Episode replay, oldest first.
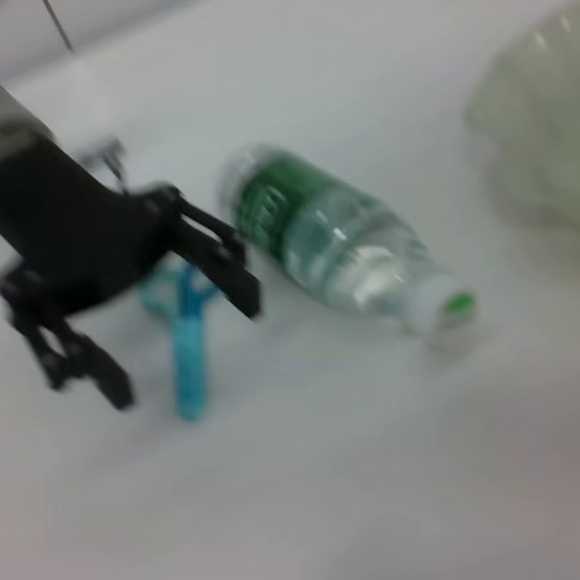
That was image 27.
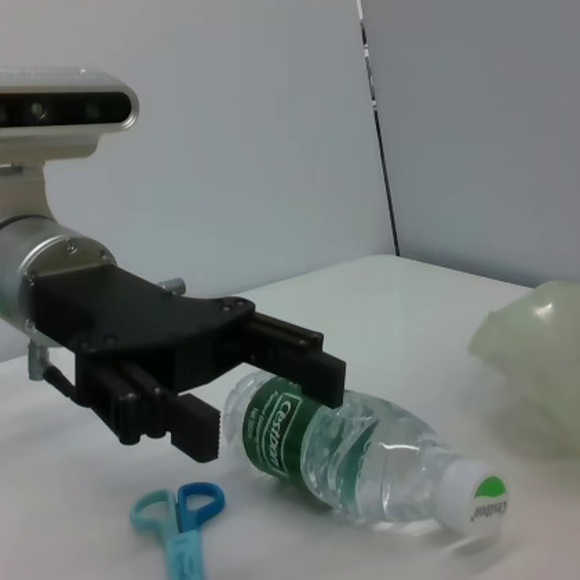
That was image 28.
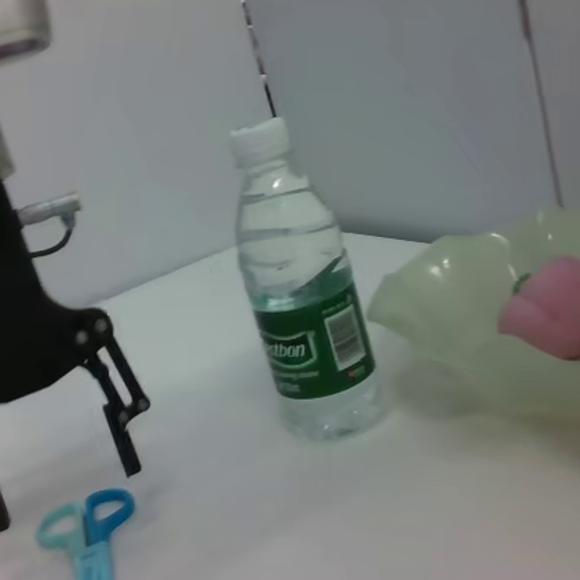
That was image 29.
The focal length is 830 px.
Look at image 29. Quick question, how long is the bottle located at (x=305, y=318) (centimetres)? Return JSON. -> {"answer_cm": 17.6}
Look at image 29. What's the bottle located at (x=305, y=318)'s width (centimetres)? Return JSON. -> {"answer_cm": 5.8}
